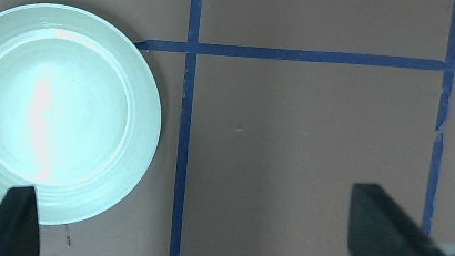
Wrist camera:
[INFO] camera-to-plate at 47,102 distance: 19 in
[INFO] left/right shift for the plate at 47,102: left by 5 in
